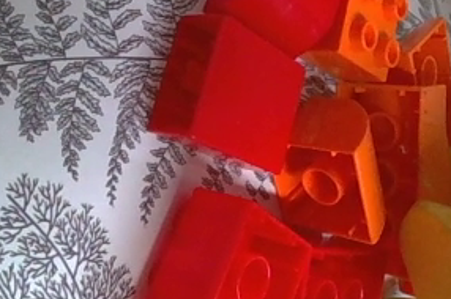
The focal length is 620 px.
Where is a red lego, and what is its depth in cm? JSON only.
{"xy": [231, 266], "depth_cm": 14.6}
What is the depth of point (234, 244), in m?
0.147
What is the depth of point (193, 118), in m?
0.143
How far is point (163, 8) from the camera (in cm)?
15.5
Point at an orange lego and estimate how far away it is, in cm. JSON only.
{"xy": [328, 180], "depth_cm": 18.2}
